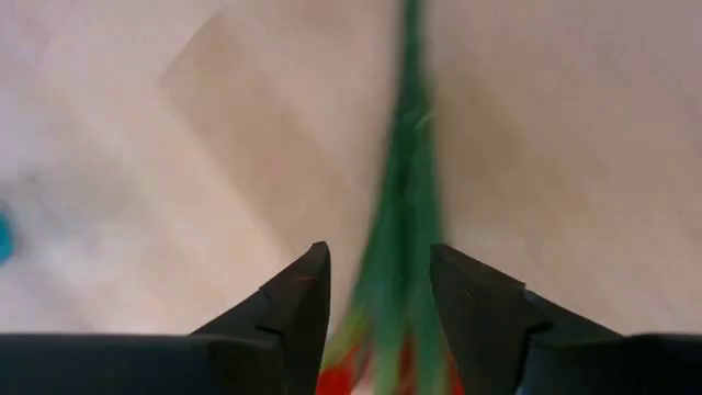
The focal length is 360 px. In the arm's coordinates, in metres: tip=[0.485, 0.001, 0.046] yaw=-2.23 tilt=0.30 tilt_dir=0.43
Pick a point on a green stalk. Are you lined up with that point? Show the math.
Green stalk: at (400, 219)
Where the gripper would land: (403, 228)
Error right in the image ≈ -0.002 m
Error up in the image ≈ 0.004 m
Image right, in the arm's axes = (cos(yaw), sin(yaw)) = (cos(-2.23), sin(-2.23)) = (-0.612, -0.790)
Image up, in the arm's axes = (-sin(yaw), cos(yaw)) = (0.790, -0.612)
Move = error right * image right + error up * image up = -0.002 * (-0.612, -0.790) + 0.004 * (0.790, -0.612) = (0.004, -0.001) m
Goal = tip + move = (0.485, 0.001) + (0.004, -0.001) = (0.489, 0.000) m
Length of the move = sqrt(0.004^2 + (-0.001)^2) = 0.004 m
Lined up (within 0.02 m)? 0.004 < 0.02, so yes
